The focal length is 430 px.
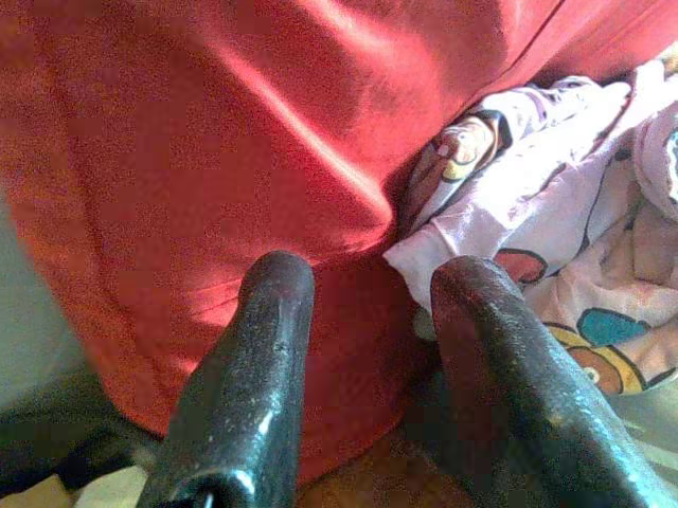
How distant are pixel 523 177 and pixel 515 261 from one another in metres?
0.07

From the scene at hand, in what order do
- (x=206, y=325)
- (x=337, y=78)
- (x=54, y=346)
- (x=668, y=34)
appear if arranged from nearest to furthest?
(x=337, y=78) < (x=206, y=325) < (x=54, y=346) < (x=668, y=34)

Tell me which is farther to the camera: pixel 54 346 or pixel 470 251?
pixel 54 346

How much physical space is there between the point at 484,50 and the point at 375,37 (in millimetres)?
98

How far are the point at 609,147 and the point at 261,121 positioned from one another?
340 millimetres

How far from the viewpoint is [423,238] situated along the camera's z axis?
1.140 ft

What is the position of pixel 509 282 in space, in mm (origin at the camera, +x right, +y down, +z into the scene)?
(34, 6, 84)

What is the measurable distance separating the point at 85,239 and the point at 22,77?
0.09 metres

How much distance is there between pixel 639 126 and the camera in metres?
0.36

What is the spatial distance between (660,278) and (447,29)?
24.9cm

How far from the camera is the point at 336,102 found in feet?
0.59

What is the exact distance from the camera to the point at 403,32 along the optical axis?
0.575ft

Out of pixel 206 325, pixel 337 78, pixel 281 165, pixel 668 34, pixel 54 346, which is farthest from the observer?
pixel 668 34

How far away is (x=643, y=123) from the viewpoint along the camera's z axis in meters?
0.36

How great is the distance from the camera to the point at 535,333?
6.7 centimetres

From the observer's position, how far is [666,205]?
1.045 ft

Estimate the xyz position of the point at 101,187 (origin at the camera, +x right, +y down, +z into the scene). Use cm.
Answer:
(-9.8, -2.7, 17.4)

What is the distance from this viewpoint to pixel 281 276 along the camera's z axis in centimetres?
8.8

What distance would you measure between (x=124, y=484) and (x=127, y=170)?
41.3 centimetres

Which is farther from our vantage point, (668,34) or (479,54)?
(668,34)

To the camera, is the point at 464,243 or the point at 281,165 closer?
the point at 281,165

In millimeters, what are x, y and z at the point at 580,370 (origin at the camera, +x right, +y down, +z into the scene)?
(36, 17, 63)

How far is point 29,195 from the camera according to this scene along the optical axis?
188 mm
